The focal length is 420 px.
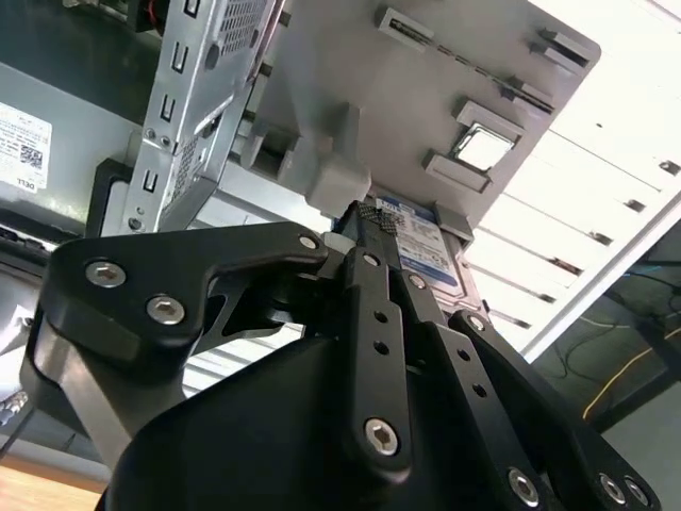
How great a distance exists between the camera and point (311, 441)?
66 mm

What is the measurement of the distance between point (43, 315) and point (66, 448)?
1.88m

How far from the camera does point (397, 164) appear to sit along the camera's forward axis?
0.36 meters

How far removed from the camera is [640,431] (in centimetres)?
164.3

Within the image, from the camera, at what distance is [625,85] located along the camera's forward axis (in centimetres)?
32.5

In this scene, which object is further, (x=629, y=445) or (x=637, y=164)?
(x=629, y=445)

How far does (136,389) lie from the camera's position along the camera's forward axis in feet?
0.22

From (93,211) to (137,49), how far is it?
0.13 metres

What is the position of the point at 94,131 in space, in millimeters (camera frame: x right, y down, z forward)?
(-117, -58, 199)

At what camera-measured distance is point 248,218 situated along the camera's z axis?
1.318ft

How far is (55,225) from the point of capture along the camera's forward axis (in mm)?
227

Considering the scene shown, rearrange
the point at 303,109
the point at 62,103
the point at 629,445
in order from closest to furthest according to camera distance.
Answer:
the point at 62,103 < the point at 303,109 < the point at 629,445

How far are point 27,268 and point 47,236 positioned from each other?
28.0 cm

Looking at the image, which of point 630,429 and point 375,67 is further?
point 630,429

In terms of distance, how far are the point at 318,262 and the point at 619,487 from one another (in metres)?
0.08

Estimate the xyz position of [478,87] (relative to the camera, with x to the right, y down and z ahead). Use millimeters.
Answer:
(107, -127, 323)

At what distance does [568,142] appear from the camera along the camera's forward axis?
351 millimetres

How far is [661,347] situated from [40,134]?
5.432ft

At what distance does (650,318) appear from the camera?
144.0 cm

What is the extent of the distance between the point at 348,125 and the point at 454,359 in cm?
22.7

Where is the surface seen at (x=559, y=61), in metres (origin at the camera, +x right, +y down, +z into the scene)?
(0.154, -0.134, 0.291)

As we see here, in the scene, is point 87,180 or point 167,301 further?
point 87,180

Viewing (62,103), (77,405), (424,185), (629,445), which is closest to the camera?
(77,405)
